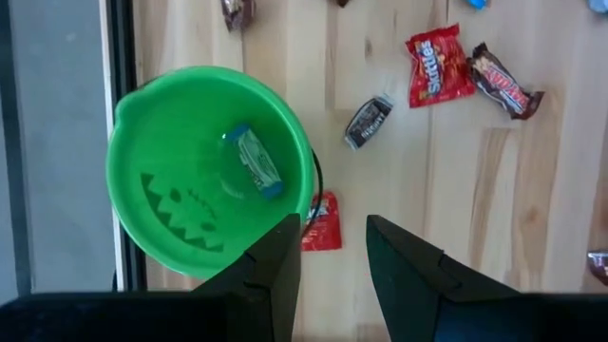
From the round green plastic bucket seen at (193, 208), how far is the red candy packet seen at (442, 84)?
(a) 0.18 metres (b) 0.30 metres
(b) 0.30 metres
Before I do anything, I need to know how wide the red candy packet seen at (442, 84) is.
(a) 0.06 metres (b) 0.13 metres (c) 0.26 metres (d) 0.56 metres
(a) 0.06 metres
Give me the range from the camera to the red candy packet seen at (442, 84).
(a) 0.33 metres (b) 0.15 metres
(a) 0.33 metres
